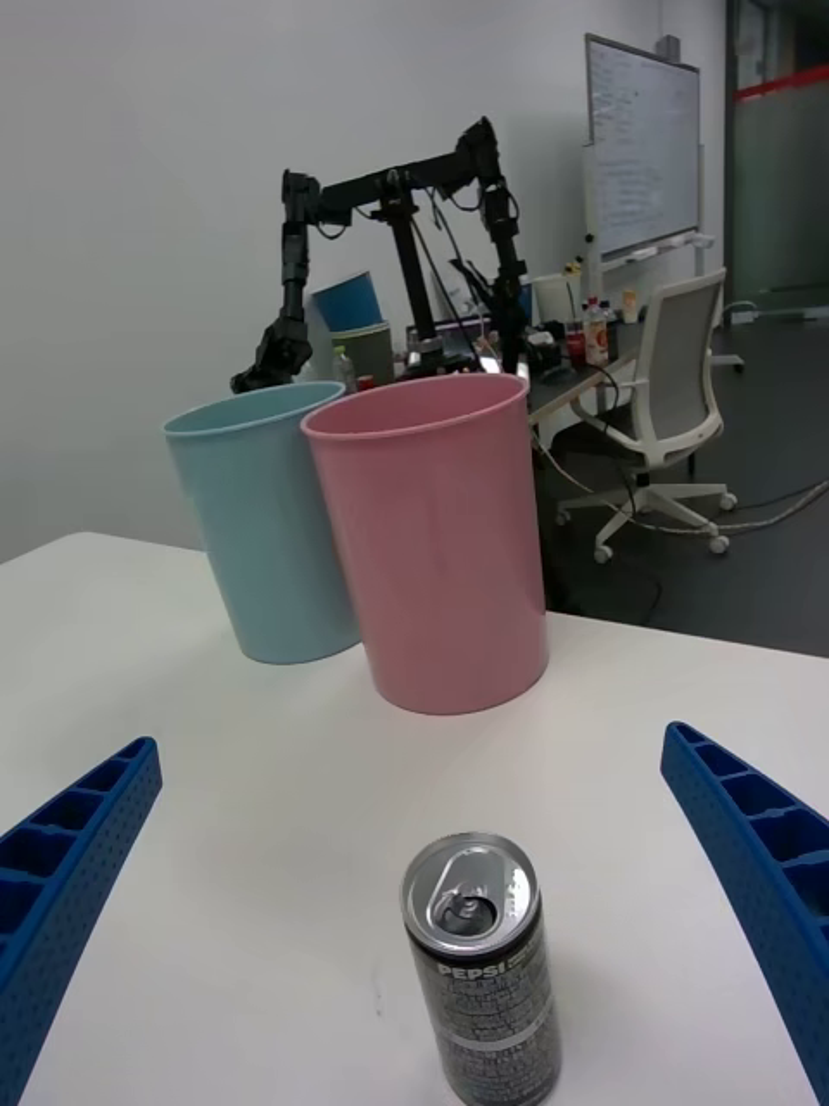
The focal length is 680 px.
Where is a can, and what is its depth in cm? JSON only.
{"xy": [477, 970], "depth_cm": 23.2}
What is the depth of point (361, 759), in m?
0.485
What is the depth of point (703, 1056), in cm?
27.6
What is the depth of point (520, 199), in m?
3.156
